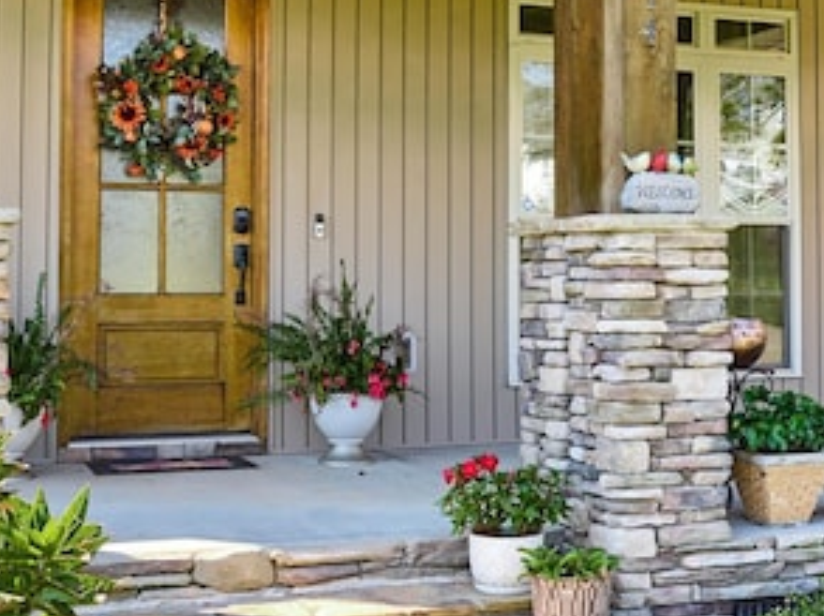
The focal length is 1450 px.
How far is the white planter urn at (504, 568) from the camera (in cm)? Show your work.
Edge pixels: (467, 542), (541, 542)
Actual size ≈ 24.6 cm
Size in pixels = 541 - 467 = 74 px
Distance = focal length * actual size / size in pixels = 1450 * 24.6 / 74 = 482.0 cm
